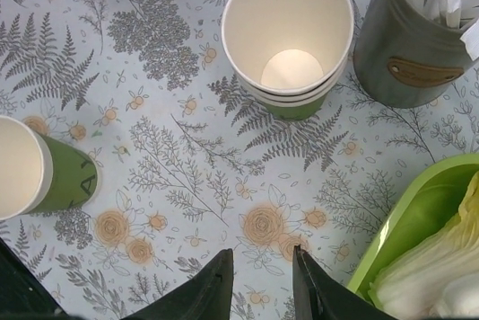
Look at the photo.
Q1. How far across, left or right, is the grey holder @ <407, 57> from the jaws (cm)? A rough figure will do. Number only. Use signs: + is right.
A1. 11

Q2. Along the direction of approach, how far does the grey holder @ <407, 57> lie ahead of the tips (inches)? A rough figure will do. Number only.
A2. 7

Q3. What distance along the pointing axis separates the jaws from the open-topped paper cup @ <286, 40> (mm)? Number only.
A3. 235

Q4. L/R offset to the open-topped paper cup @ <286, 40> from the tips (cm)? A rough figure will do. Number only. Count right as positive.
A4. 2

